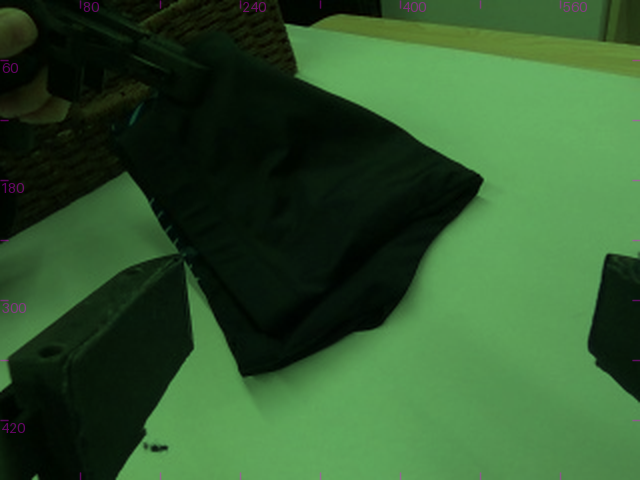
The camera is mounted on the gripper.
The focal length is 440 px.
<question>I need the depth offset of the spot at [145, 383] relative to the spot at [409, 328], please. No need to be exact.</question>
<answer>about -6 in</answer>
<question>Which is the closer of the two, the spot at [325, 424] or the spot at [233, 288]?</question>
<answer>the spot at [325, 424]</answer>
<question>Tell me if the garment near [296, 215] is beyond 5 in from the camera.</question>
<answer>yep</answer>
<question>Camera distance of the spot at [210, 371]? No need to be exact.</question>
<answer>about 9 in</answer>
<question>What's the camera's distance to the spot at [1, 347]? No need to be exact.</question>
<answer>about 12 in</answer>
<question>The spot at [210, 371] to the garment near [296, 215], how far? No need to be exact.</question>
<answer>about 4 in</answer>
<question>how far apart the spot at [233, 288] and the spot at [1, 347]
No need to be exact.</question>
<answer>about 7 in</answer>
